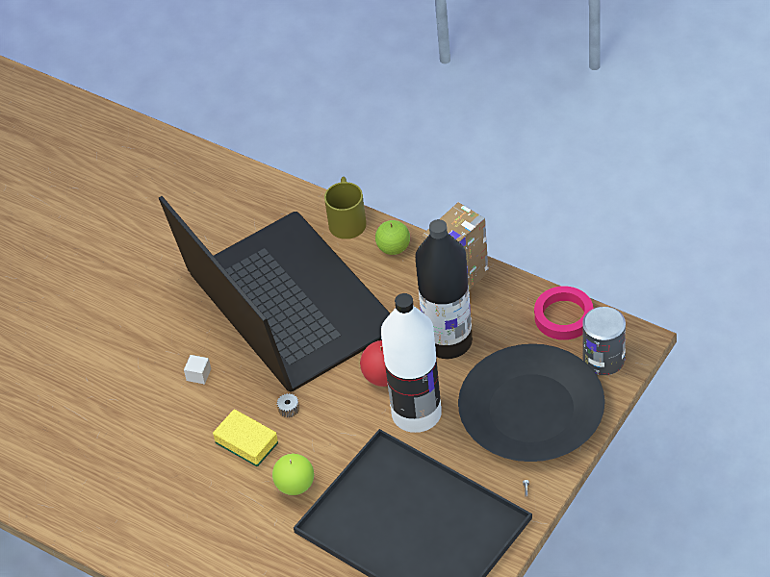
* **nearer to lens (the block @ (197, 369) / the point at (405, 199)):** The block @ (197, 369).
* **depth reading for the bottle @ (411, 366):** 3.48 m.
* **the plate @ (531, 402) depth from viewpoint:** 3.64 m.
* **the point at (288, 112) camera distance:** 5.23 m.
